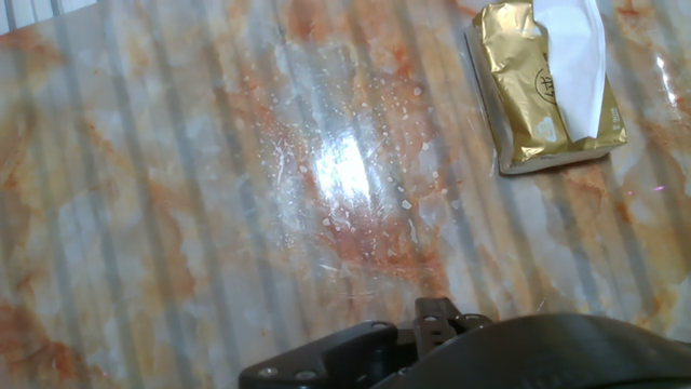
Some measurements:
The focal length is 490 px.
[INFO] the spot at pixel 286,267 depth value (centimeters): 43.8
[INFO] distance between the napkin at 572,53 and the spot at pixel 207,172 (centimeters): 32.4
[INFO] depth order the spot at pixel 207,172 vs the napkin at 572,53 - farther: spot at pixel 207,172
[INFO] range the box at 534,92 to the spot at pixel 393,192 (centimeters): 14.4
